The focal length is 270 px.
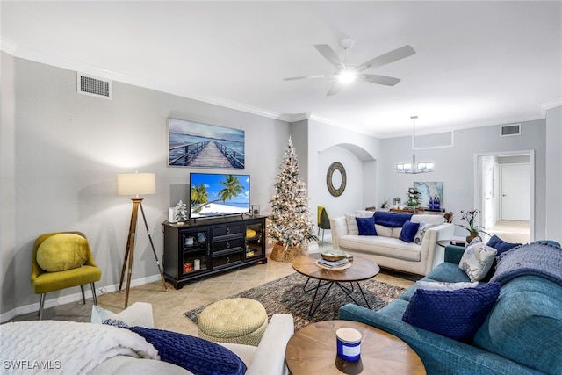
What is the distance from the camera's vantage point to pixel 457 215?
665 centimetres

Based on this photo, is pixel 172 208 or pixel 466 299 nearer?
pixel 466 299

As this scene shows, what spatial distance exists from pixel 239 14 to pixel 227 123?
2.53 meters

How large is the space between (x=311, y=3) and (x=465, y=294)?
7.49ft

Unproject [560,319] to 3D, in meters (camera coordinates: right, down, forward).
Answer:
(1.16, 0.54, 1.12)

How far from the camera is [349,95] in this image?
4344mm

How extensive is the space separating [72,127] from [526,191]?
497 inches

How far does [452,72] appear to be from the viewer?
11.3 feet

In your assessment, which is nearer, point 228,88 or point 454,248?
point 454,248

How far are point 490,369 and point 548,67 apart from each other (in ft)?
12.8

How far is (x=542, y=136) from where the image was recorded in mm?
5562

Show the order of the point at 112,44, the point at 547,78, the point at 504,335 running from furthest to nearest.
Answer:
the point at 547,78
the point at 112,44
the point at 504,335

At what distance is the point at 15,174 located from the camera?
283 cm

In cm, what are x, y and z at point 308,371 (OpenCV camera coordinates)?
(13, 83, 122)

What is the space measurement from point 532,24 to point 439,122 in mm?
4002

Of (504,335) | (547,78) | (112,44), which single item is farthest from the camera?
(547,78)

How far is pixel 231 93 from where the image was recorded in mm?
4262

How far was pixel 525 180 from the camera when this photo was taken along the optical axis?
9273 mm

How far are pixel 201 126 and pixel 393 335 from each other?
12.7 feet

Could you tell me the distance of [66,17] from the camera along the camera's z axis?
92.4 inches

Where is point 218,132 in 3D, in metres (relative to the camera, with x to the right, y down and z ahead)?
(-1.06, -0.93, 4.55)

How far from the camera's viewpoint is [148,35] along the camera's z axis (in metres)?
2.62

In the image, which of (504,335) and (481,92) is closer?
(504,335)
